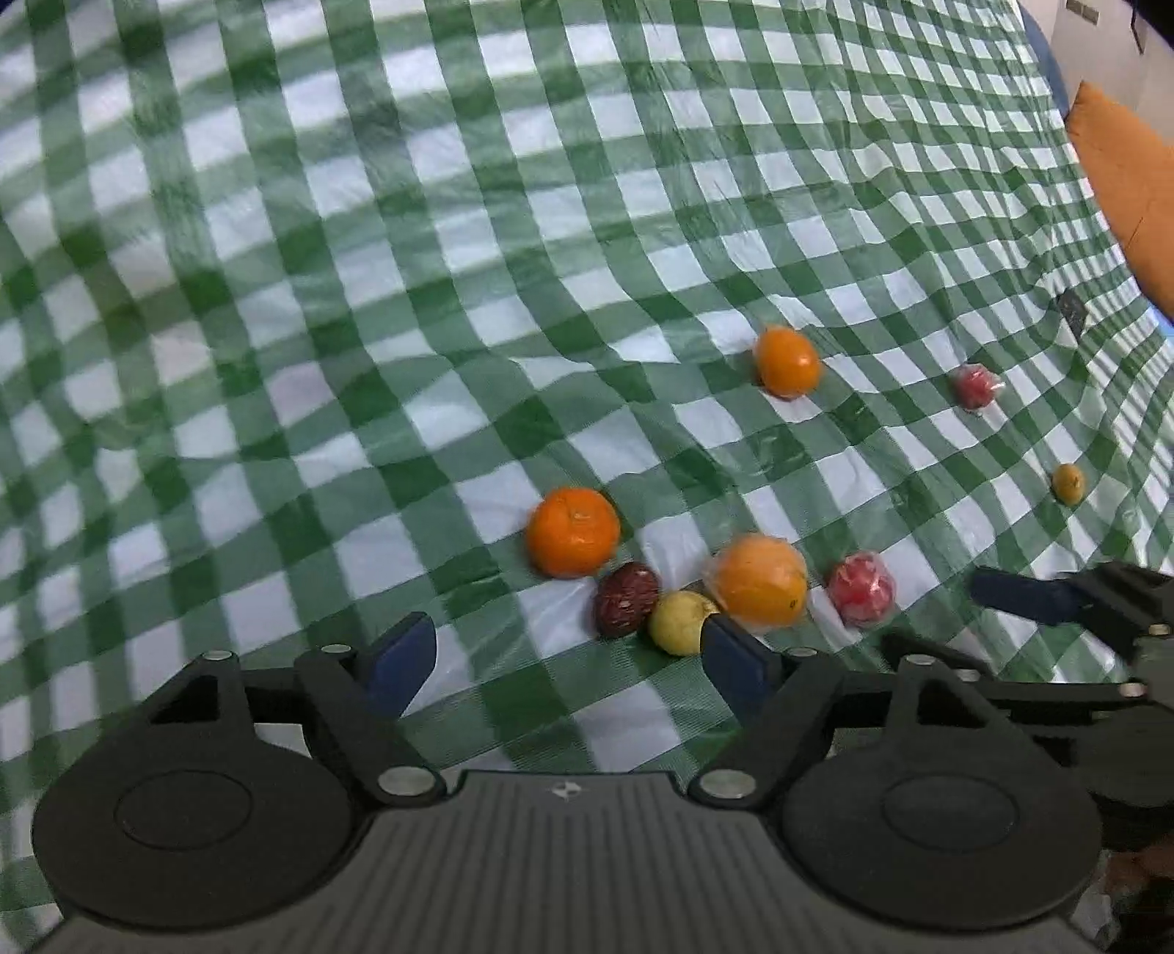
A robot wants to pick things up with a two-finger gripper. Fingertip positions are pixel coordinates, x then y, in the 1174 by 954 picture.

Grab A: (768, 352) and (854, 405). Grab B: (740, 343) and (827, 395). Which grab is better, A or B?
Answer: B

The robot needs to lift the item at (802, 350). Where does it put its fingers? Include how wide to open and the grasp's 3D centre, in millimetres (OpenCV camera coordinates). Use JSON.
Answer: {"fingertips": [[723, 329], [847, 405]], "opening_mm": 84, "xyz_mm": [122, -70, 289]}

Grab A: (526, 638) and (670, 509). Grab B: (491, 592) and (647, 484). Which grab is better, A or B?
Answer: B

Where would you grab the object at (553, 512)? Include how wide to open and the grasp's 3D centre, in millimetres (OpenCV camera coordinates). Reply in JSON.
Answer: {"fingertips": [[517, 556], [625, 515]], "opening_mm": 50, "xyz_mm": [1, 19, 227]}

